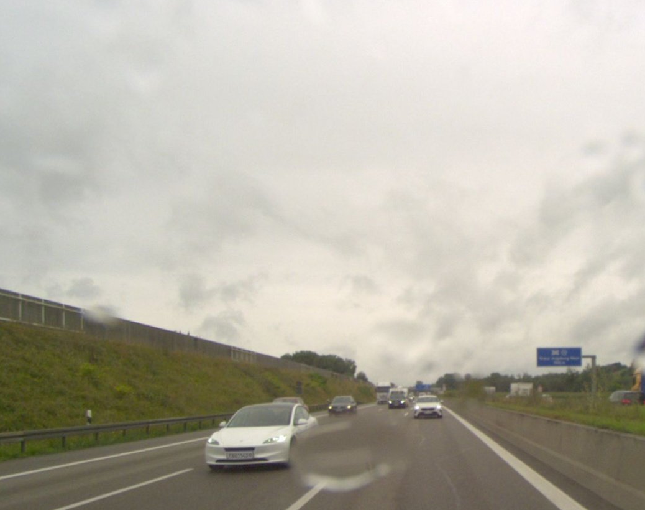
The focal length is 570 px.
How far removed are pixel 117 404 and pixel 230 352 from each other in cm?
4119

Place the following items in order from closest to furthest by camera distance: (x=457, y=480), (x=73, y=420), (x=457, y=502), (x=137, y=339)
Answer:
(x=457, y=502)
(x=457, y=480)
(x=73, y=420)
(x=137, y=339)

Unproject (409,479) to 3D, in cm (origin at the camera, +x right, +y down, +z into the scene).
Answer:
(163, 420, 1009)

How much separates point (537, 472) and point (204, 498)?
6175 mm

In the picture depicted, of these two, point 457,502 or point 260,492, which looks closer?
point 457,502

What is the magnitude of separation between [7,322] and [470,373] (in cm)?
4566

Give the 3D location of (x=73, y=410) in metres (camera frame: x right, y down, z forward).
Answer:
(-11.80, 7.65, 29.26)

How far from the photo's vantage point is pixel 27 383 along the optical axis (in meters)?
29.5

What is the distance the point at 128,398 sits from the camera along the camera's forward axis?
114 feet

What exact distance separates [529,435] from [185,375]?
129 ft

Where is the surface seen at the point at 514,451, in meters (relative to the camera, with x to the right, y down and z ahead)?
(5.09, 5.06, 13.76)

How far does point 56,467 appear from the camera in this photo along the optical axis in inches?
620

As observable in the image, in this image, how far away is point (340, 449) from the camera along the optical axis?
1673cm

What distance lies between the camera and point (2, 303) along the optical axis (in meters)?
37.8

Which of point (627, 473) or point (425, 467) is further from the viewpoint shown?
point (425, 467)

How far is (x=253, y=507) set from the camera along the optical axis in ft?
27.8

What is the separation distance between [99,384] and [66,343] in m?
5.77

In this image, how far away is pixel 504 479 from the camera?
31.3 feet

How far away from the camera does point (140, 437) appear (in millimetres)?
25099

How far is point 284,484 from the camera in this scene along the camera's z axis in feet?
34.4

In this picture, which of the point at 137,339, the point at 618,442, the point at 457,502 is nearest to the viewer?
the point at 618,442

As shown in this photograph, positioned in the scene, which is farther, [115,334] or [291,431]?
[115,334]

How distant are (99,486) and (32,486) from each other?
4.93ft
